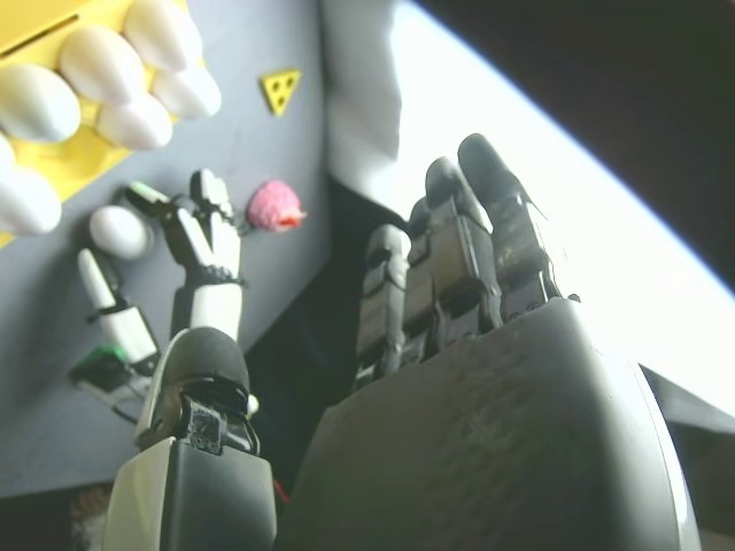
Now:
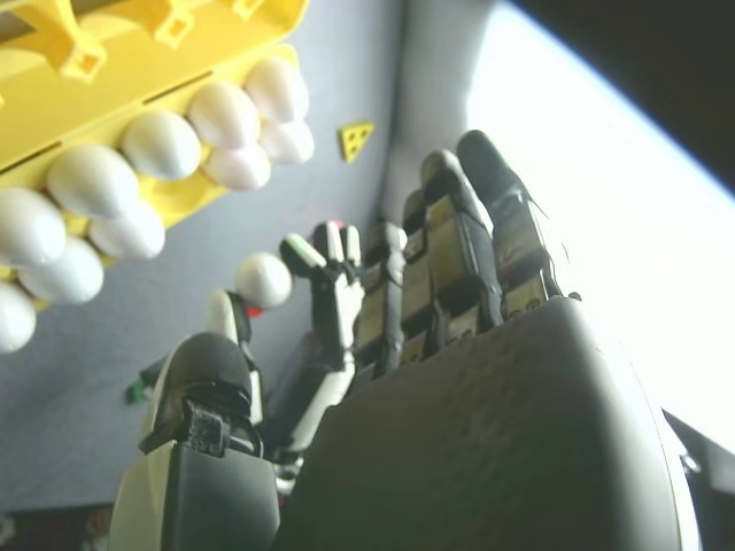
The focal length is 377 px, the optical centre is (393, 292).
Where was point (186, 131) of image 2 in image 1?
[58, 86]
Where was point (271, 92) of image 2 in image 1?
[154, 36]
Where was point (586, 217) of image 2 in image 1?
[526, 157]
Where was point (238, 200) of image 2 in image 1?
[153, 163]
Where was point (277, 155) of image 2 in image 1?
[179, 109]
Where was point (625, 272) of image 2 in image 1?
[568, 211]
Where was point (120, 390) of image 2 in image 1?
[65, 373]
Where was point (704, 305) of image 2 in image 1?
[645, 238]
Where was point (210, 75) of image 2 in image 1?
[77, 19]
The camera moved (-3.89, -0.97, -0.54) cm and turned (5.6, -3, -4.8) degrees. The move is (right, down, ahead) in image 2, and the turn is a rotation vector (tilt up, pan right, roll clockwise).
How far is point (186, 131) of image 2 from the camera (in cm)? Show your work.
In image 1: (58, 86)
Lens distortion: too large to triangulate
Depth ≈ 22.7 cm
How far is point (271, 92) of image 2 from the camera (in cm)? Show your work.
In image 1: (154, 36)
Lens distortion: small
Corrected for the turn = (154, 36) rotated by (-5.6, 3, 4.8) degrees = (212, 77)
Shift in x = 212 - 271 = -59 px
Pixels from centre = 212 - 393 = -181 px
Depth = (focal length * move right - pixels from centre * move ahead) / shift = (377 * (-3.89) - (-181) * (-0.54)) / (-59) = (-1466.53 - 97.74) / (-59) = -1564.27 / (-59) = 26.5 cm
